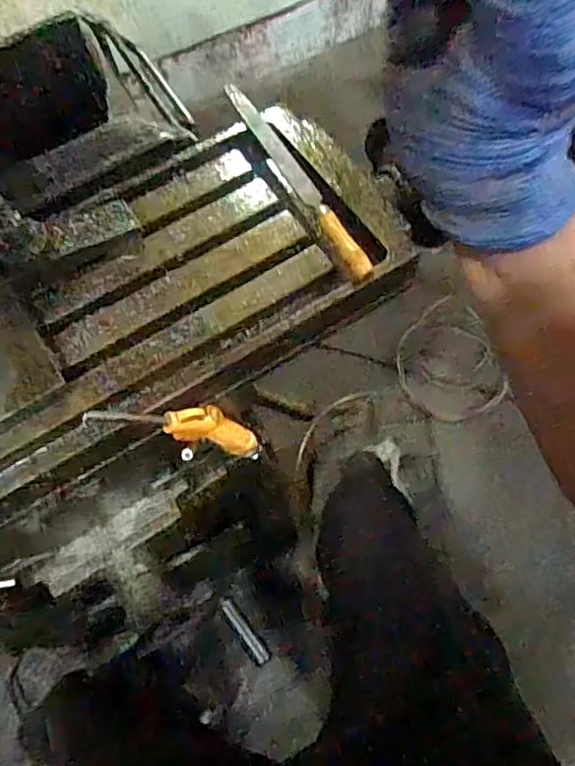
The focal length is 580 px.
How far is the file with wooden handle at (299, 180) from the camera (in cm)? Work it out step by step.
Opposite edges: (224, 88), (366, 280)
True size ~ 23.5 cm
Size in the image = sqrt((366 - 224)**2 + (280 - 88)**2) = 239 px
Depth = focal length * true size / size in the image = 580 * 23.5 / 239 = 57.0 cm
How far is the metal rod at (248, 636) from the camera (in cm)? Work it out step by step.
Opposite edges: (221, 598), (266, 663)
True size ~ 8.4 cm
Size in the image = sqrt((266 - 221)**2 + (663 - 598)**2) = 79 px
Depth = focal length * true size / size in the image = 580 * 8.4 / 79 = 61.7 cm
